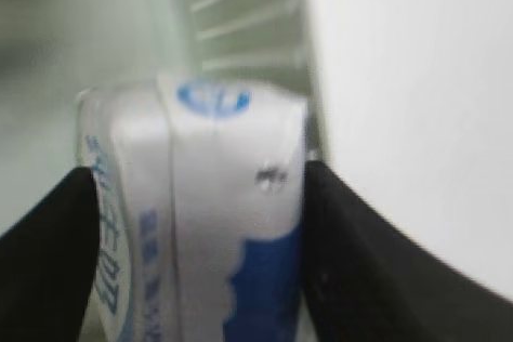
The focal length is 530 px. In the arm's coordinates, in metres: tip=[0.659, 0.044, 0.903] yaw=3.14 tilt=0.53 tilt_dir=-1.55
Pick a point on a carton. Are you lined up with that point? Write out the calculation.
Carton: pixel (197, 216)
Where the gripper would land: (199, 209)
Gap right in the image ≈ -0.001 m
Gap up in the image ≈ 0.001 m
Image right, in the arm's axes = (cos(yaw), sin(yaw)) = (cos(3.14), sin(3.14)) = (-1.000, 0.002)
Image up, in the arm's axes = (-sin(yaw), cos(yaw)) = (-0.002, -1.000)
Move = gap right * image right + gap up * image up = -0.001 * (-1.000, 0.002) + 0.001 * (-0.002, -1.000) = (0.001, -0.001) m
Goal = tip + move = (0.659, 0.044) + (0.001, -0.001) = (0.660, 0.043) m
Length of the move = sqrt(0.001^2 + (-0.001)^2) = 0.001 m
Lined up (within 0.02 m)? 0.001 < 0.02, so yes
